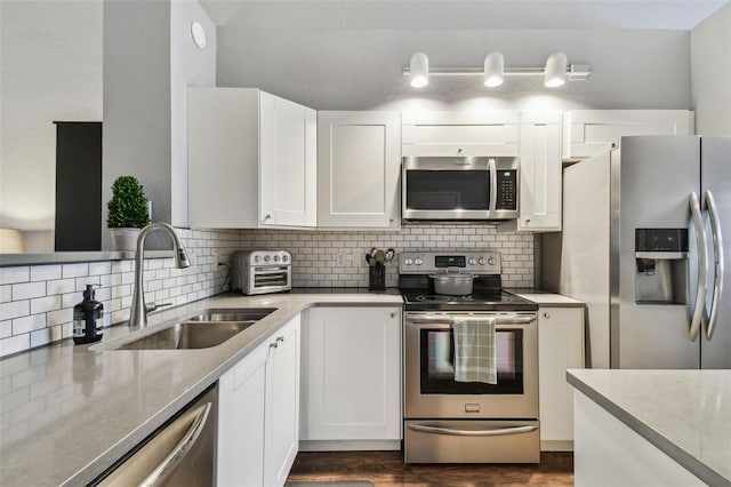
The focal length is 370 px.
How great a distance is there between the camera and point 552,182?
251 cm

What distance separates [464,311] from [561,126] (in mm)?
1456

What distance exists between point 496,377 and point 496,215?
39.4 inches

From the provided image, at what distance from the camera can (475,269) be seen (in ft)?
9.07

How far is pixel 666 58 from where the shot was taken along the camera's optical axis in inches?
107

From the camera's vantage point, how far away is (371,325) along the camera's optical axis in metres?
2.22

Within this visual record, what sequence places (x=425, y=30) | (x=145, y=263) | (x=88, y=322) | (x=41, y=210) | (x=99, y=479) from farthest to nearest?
(x=425, y=30)
(x=41, y=210)
(x=145, y=263)
(x=88, y=322)
(x=99, y=479)

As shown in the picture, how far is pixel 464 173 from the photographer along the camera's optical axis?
245 centimetres

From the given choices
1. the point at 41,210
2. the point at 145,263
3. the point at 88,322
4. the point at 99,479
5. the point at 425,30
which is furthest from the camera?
the point at 425,30

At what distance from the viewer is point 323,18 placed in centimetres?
279

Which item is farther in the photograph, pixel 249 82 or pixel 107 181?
pixel 249 82

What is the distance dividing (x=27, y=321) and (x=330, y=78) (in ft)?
7.49

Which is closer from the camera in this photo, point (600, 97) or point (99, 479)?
point (99, 479)

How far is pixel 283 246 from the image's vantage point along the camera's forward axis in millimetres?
2834

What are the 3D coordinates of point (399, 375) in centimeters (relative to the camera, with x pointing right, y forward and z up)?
(20, 221, -78)

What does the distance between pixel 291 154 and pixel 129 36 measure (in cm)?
102

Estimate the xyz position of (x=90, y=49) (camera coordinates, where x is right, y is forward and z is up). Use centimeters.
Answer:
(-172, 234, 121)

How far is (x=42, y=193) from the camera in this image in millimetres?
2355

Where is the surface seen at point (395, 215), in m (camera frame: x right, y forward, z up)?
(0.21, 2.55, 0.19)

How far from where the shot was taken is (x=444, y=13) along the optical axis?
2797 mm

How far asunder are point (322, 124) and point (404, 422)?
1956mm

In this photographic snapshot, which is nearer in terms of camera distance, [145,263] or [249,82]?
[145,263]

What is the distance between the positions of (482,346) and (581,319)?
0.66 metres
